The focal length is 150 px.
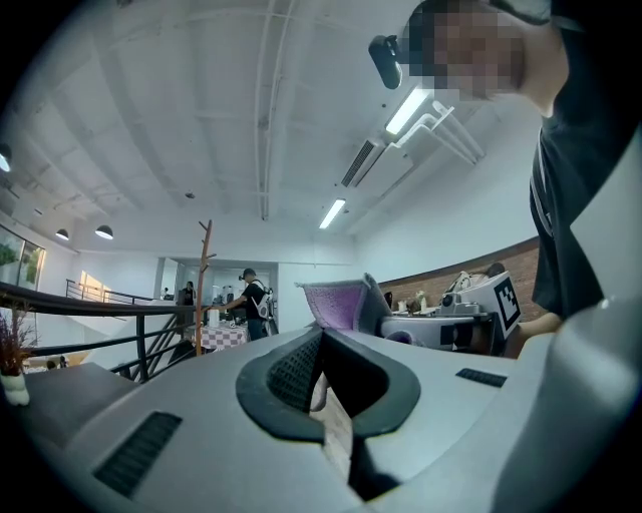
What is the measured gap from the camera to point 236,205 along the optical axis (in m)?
3.799

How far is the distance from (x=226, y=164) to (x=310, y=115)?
75.74 inches

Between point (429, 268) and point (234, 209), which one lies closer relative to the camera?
point (429, 268)

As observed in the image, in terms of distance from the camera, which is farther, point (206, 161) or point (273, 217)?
point (273, 217)

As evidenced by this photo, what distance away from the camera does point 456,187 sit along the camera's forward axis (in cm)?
196.0

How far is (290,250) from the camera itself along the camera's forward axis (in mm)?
4384

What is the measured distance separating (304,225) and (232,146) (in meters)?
2.962

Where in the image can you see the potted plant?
(11,365)

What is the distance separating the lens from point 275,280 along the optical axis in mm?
4264

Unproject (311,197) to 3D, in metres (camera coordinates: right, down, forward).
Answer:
(-0.230, -1.399, 3.677)

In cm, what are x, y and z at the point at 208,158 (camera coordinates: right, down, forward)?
(-220.8, -186.6, 229.2)

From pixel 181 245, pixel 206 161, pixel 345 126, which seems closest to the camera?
pixel 345 126

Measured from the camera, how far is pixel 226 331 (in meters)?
1.553

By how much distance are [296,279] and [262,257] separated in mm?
1147

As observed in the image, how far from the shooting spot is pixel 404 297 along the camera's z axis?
311.0cm

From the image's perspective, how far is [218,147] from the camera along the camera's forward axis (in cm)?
213.3

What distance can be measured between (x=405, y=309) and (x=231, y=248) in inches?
172.45

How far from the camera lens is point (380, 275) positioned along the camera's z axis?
378.8 cm
